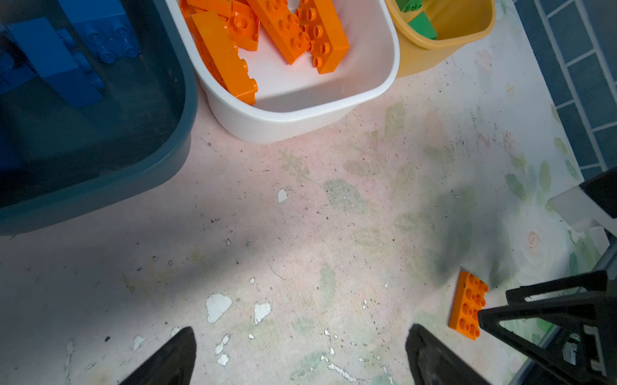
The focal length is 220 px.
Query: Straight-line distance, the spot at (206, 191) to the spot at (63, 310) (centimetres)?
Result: 11.4 centimetres
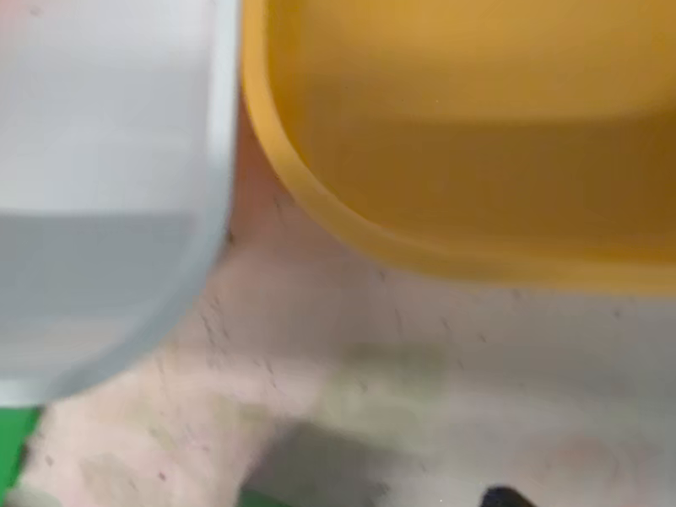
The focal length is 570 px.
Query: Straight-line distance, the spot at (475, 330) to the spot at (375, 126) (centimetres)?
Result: 6.6 centimetres
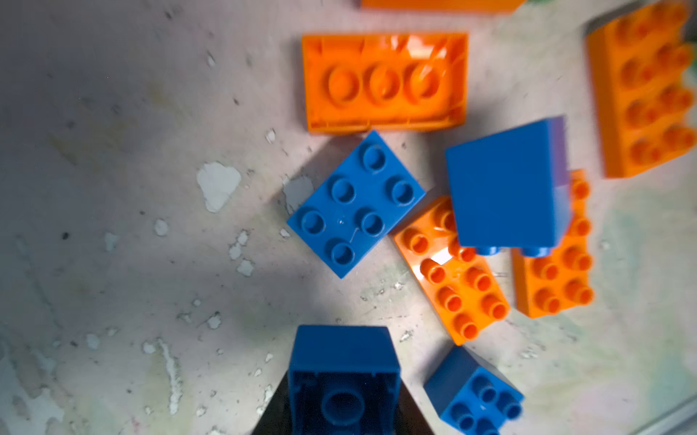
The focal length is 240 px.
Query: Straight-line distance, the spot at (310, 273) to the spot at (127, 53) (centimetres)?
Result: 11.3 centimetres
